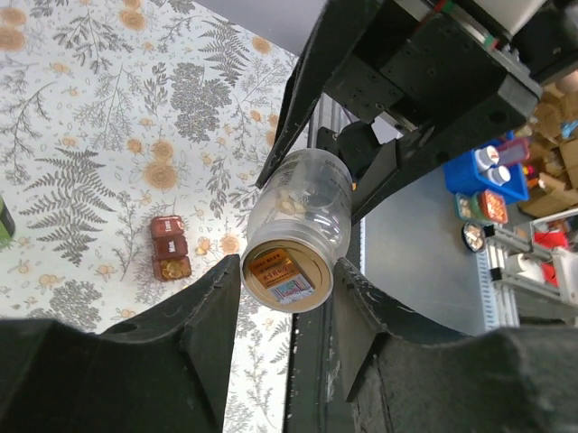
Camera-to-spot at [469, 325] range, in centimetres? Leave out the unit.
72.3

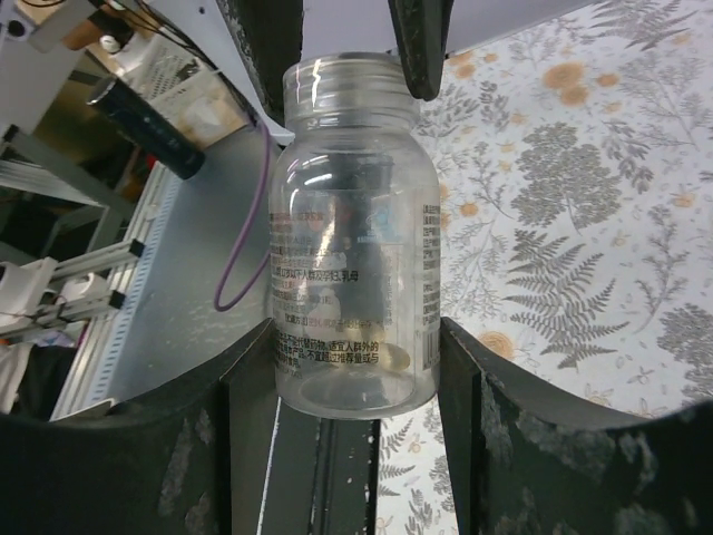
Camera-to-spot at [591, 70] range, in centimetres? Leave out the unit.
52.4

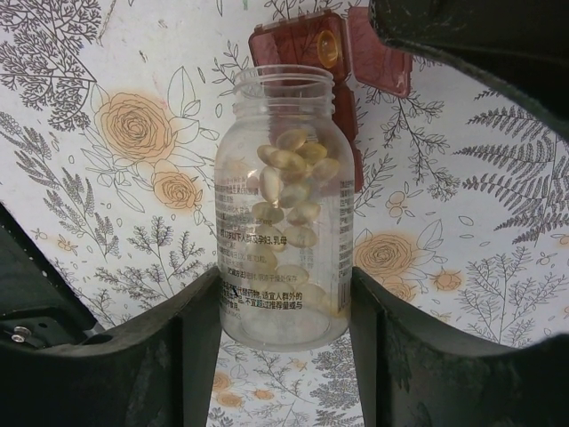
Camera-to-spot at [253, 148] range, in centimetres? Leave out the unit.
10.7

